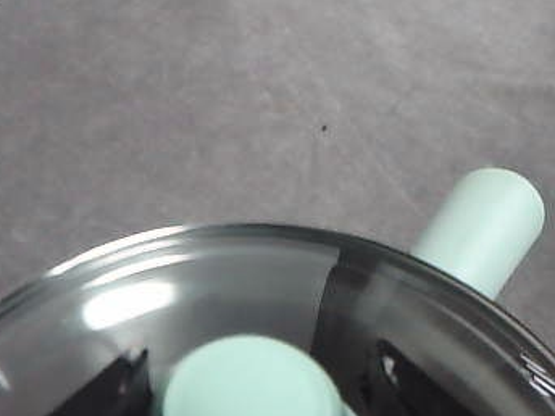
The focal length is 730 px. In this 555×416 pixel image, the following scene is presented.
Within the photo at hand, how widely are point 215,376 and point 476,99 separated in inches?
16.08

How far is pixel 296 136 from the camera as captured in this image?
1.477ft

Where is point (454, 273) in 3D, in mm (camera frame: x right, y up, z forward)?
(53, -20, 221)

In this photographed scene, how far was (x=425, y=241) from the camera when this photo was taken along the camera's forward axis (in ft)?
0.770

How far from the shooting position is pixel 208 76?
491 millimetres

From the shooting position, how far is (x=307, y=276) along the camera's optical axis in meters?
0.192

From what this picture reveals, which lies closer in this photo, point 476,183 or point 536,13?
point 476,183

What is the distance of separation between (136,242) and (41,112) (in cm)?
29.6

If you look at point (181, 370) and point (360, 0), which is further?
point (360, 0)

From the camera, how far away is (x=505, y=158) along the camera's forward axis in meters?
0.443

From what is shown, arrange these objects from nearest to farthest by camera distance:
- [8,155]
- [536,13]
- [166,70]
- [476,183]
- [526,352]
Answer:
1. [526,352]
2. [476,183]
3. [8,155]
4. [166,70]
5. [536,13]

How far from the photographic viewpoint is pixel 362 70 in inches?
19.80

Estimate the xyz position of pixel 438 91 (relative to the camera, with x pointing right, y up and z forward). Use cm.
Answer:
(10.7, 7.8, 48.9)

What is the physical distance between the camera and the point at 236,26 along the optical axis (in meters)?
0.536

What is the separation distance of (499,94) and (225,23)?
20.2 centimetres

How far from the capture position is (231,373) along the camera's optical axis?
11.4 centimetres

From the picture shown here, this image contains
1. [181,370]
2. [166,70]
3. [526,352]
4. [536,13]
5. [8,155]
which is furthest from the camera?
[536,13]

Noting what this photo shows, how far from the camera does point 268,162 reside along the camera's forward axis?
0.432 meters

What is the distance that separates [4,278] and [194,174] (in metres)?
0.119

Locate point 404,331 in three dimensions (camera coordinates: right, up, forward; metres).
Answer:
(0.032, -0.031, 0.186)

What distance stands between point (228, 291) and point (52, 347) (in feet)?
0.150

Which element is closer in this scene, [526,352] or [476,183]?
[526,352]

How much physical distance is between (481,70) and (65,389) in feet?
1.341
